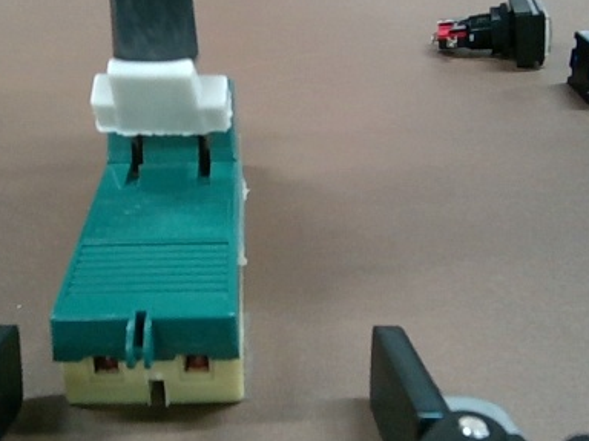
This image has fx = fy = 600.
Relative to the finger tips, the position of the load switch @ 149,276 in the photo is higher.
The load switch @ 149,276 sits 1.4in from the gripper's fingertips.
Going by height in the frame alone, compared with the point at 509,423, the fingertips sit higher.
